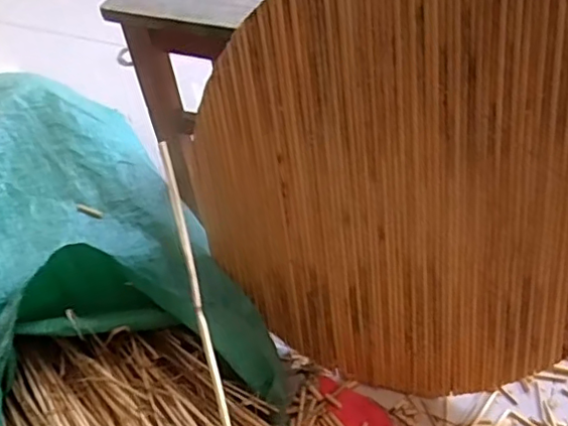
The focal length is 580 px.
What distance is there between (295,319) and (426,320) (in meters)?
0.19

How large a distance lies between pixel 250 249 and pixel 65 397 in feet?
1.00

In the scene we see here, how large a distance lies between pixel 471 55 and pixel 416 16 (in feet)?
0.23

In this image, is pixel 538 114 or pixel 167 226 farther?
pixel 167 226

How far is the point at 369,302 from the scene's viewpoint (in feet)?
2.62

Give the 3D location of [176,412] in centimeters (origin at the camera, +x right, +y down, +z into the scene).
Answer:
(-13.4, 25.1, 72.6)

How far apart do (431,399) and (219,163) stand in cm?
45.9

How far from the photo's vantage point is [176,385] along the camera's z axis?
2.482 ft

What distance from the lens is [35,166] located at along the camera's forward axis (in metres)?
1.04

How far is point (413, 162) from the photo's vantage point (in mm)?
696

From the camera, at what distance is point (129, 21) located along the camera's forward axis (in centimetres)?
79.5

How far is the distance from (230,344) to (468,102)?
1.381 ft

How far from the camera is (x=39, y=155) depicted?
41.28 inches

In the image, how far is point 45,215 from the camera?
95.5cm

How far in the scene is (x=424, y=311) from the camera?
0.78 m

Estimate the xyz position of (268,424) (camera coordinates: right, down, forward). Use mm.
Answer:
(-20, 277, 743)

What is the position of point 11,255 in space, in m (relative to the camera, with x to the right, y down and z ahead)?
(-0.397, 0.066, 0.906)

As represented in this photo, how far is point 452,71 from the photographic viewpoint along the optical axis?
2.093 ft

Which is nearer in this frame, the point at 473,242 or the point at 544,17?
the point at 544,17

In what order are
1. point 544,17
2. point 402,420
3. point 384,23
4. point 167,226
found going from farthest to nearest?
1. point 167,226
2. point 402,420
3. point 384,23
4. point 544,17

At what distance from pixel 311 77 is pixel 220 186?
19.6 centimetres

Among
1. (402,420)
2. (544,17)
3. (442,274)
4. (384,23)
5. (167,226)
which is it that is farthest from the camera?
(167,226)
